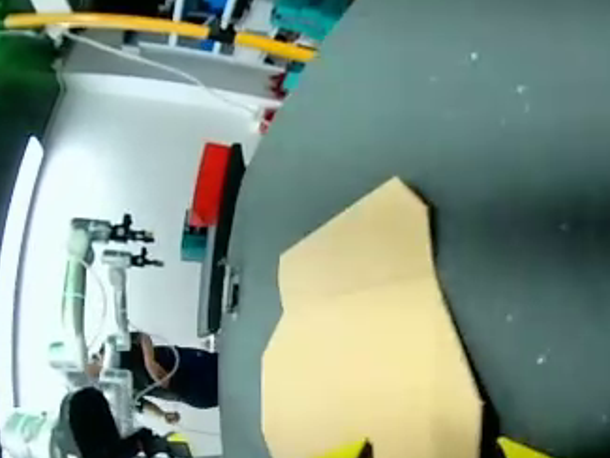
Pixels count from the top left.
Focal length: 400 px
Operator: How far is the spot at pixel (x=246, y=442) from where the picture was taken, in meters? Leave out the unit.
Robot: 0.45
Operator: What's the camera's distance to the spot at pixel (x=211, y=44), in meters? Leave out the unit.
Robot: 3.23
Operator: How far would I have to move to get from the spot at pixel (x=207, y=207) to the spot at pixel (x=473, y=278) in a straight line, in meters? Leave out the unit.
Robot: 1.41
